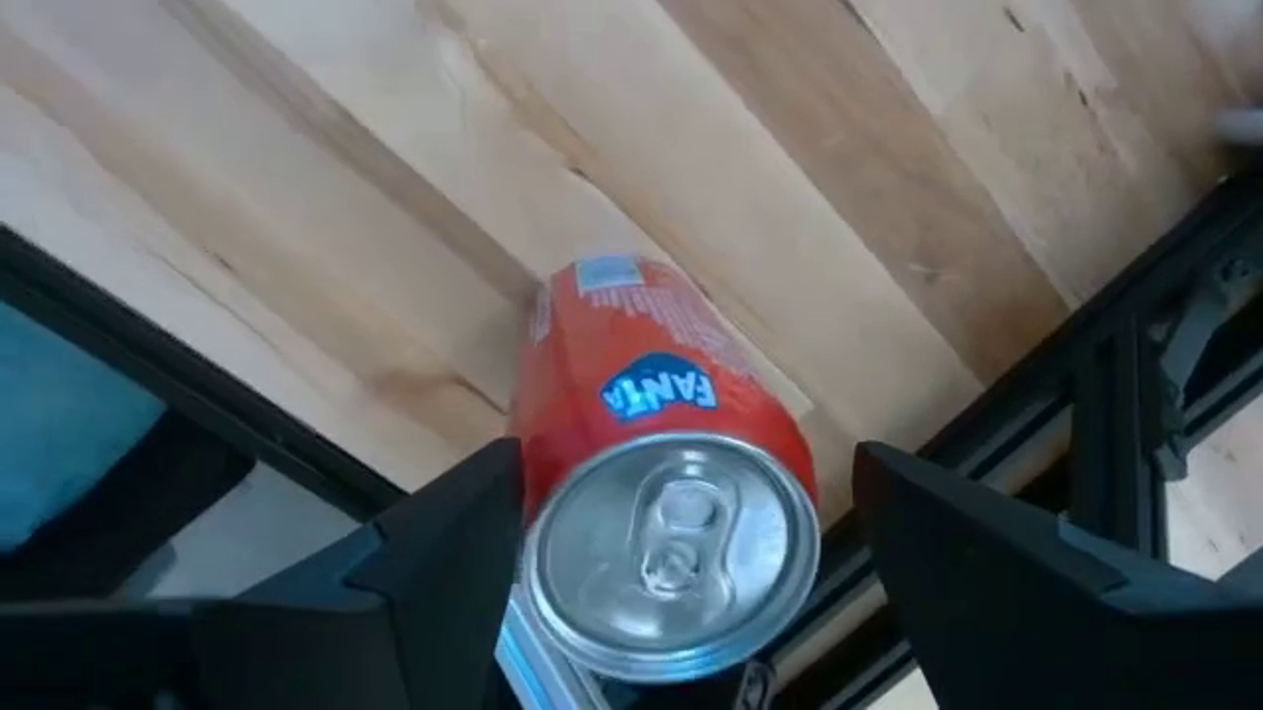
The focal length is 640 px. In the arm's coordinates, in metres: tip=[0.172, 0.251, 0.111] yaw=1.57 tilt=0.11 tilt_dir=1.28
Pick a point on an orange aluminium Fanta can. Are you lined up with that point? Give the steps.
Orange aluminium Fanta can: pixel (662, 474)
Spot straight below the gripper: (706, 465)
Gap right in the picture: about -0.007 m
Gap up in the picture: about -0.001 m
Picture right, in the arm's axes = (cos(yaw), sin(yaw)) = (cos(1.57), sin(1.57)) = (0.001, 1.000)
Picture up, in the arm's axes = (-sin(yaw), cos(yaw)) = (-1.000, 0.001)
Move = gap right * picture right + gap up * picture up = -0.007 * (0.001, 1.000) + (-0.001) * (-1.000, 0.001) = (0.001, -0.007) m
Target = tip + move = (0.172, 0.251) + (0.001, -0.007) = (0.173, 0.244) m
Distance to move = sqrt(0.001^2 + (-0.007)^2) = 0.007 m
Lined up (within 0.02 m)? 0.007 < 0.02, so yes
